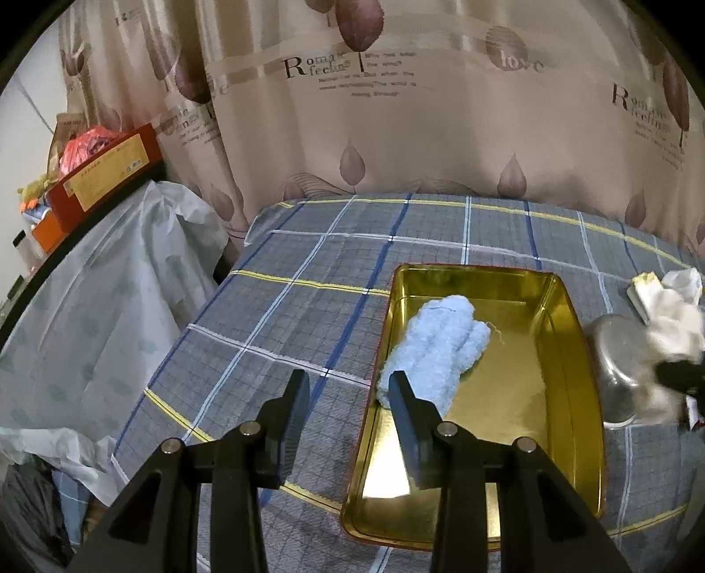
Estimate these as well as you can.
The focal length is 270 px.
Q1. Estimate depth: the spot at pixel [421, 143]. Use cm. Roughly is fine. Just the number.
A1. 37

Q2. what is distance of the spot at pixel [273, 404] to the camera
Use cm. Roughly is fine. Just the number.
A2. 9

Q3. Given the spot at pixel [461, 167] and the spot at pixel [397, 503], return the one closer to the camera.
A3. spot at pixel [397, 503]

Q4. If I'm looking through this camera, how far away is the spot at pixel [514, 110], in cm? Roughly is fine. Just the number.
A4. 27

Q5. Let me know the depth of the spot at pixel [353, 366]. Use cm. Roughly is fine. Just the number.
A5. 25

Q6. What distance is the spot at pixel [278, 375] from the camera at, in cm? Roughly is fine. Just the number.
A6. 25

